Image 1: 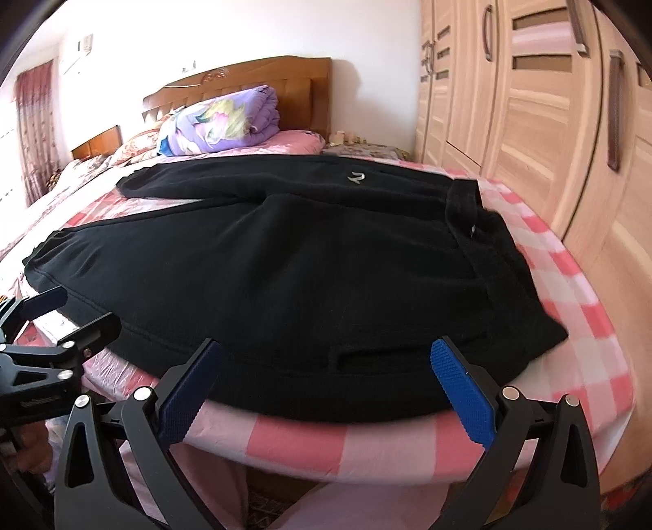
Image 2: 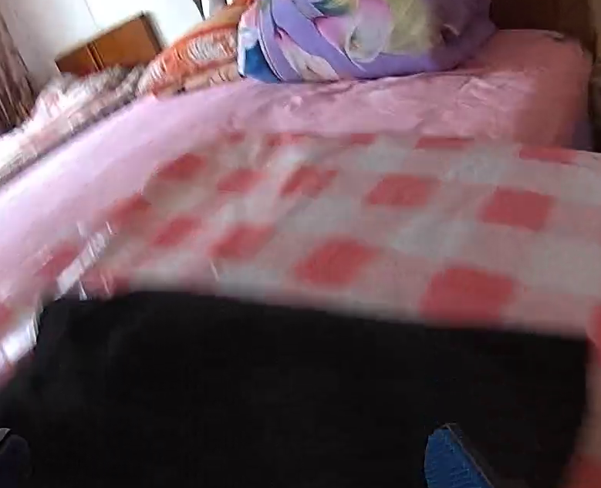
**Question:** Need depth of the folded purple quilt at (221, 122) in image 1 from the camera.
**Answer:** 1.065 metres

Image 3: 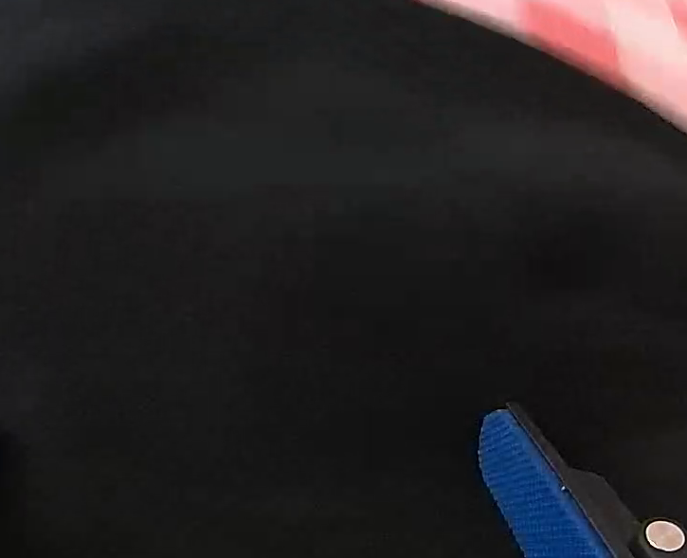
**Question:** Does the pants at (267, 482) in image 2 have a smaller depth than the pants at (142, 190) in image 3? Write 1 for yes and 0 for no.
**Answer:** 0

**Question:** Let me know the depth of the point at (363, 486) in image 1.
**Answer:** 0.106 metres

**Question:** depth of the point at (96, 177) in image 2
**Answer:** 1.139 metres

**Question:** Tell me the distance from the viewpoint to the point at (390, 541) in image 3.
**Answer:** 0.111 metres

